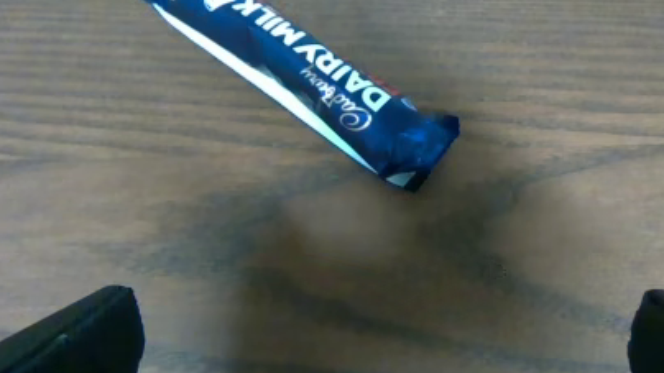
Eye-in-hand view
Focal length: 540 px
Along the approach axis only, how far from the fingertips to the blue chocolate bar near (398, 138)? That'd be 9.9 centimetres.
